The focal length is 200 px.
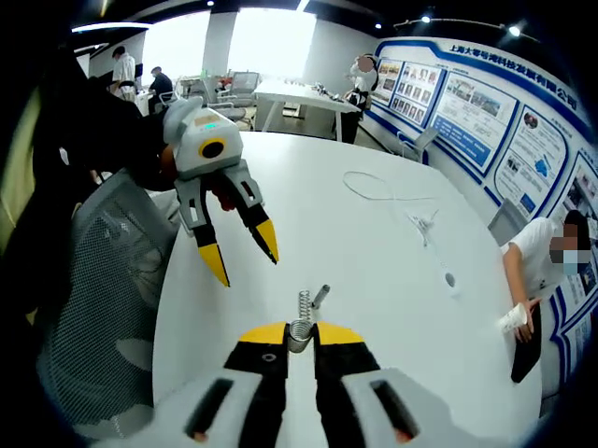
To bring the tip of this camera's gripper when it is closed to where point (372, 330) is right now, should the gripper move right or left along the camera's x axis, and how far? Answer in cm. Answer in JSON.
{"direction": "right", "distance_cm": 10.7}

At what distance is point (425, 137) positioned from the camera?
2009 millimetres

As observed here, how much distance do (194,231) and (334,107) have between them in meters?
2.194

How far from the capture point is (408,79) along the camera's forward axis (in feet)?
7.367

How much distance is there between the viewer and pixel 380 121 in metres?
3.236

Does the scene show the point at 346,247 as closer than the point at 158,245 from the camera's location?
No

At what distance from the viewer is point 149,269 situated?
0.251 meters

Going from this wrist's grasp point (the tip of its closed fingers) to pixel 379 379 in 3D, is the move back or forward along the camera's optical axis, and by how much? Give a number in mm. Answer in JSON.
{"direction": "back", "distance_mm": 77}

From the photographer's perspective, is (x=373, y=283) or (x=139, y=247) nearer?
(x=139, y=247)

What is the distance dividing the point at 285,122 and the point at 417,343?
369.0 centimetres

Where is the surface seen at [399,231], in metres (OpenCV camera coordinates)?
(0.245, 0.002, 0.455)

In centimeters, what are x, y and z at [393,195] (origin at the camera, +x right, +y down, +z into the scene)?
(29.1, -11.1, 57.2)

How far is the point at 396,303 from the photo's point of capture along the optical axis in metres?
0.311

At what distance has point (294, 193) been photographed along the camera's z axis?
470 millimetres

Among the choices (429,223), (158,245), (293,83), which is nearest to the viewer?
(158,245)

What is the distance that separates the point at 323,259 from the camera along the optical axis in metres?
0.351

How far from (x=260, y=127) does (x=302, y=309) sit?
9.127 ft

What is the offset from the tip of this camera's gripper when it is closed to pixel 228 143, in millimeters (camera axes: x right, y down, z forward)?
(-78, -149, 47)

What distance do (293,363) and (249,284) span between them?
0.138 m

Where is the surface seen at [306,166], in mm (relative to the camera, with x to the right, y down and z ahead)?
(11, -195, 578)

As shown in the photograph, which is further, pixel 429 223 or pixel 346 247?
pixel 429 223

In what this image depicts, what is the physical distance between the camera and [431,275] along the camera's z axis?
371 millimetres

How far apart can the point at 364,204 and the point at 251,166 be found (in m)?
0.329

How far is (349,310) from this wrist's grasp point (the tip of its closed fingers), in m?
0.191

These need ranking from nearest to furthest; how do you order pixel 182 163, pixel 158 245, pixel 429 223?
pixel 182 163
pixel 158 245
pixel 429 223

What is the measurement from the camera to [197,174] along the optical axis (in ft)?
0.626

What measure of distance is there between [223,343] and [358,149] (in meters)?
0.837
